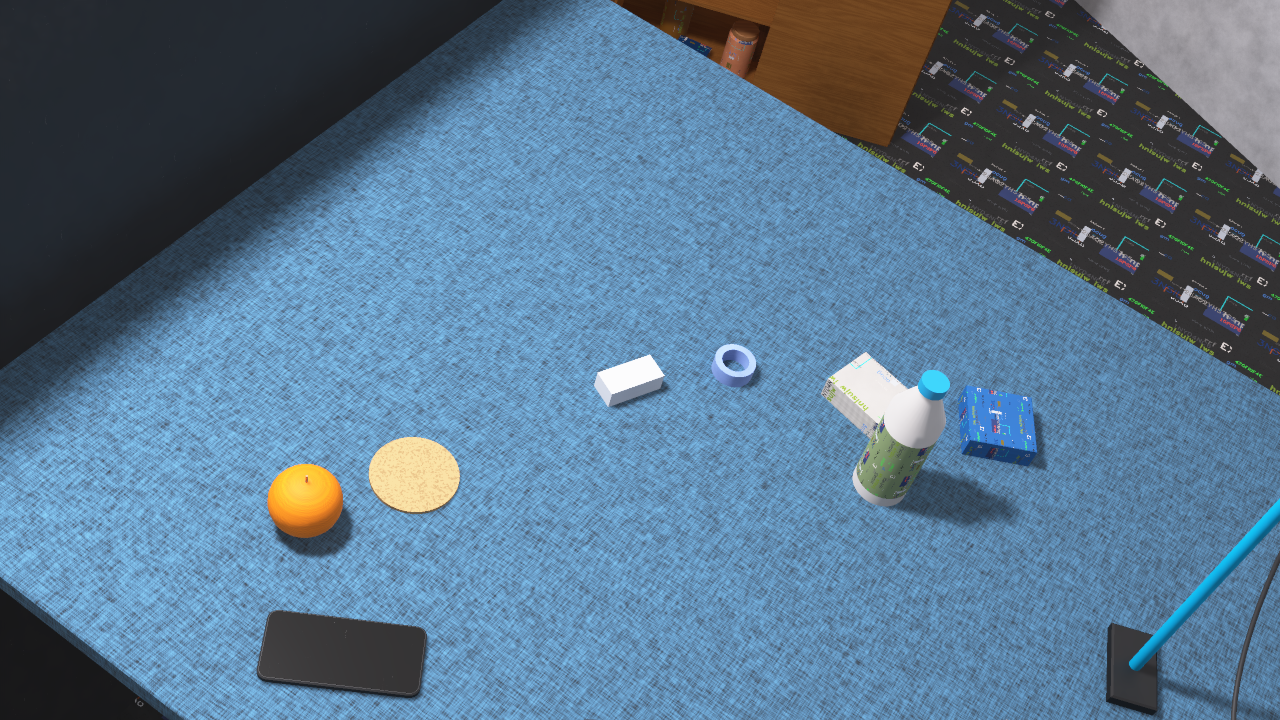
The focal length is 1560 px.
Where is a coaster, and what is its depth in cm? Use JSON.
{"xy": [414, 475], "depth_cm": 162.0}
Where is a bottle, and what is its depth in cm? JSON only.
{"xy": [902, 441], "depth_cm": 163.0}
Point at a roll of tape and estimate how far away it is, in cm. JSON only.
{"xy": [737, 356], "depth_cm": 180.2}
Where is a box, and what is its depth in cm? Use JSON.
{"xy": [862, 392], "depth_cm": 177.5}
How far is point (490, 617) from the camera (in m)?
1.538
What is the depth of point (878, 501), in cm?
171.2
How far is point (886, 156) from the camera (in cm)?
353.2
